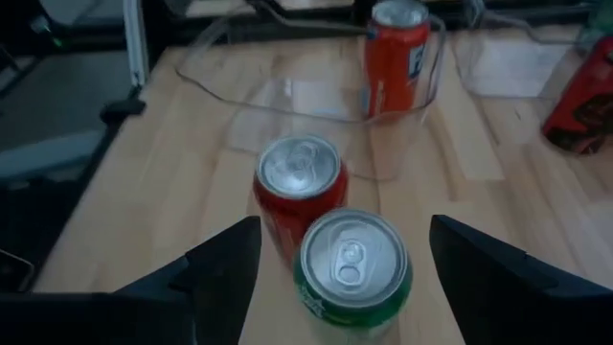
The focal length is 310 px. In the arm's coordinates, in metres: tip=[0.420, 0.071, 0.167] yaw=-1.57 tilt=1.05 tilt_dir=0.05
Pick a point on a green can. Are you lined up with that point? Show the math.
Green can: at (352, 264)
Spot straight below the gripper: (342, 285)
Gap right in the image ≈ 0.006 m
Gap up in the image ≈ 0.011 m
Image right, in the arm's axes = (cos(yaw), sin(yaw)) = (cos(-1.57), sin(-1.57)) = (0.001, -1.000)
Image up, in the arm's axes = (-sin(yaw), cos(yaw)) = (1.000, 0.001)
Move = gap right · image right + gap up · image up = 0.006 · (0.001, -1.000) + 0.011 · (1.000, 0.001) = (0.011, -0.006) m
New position = tip + move = (0.420, 0.071) + (0.011, -0.006) = (0.431, 0.065) m
Distance to move = √(0.011² + (-0.006)²) = 0.013 m
Lined up (within 0.02 m)? 0.013 < 0.02, so yes
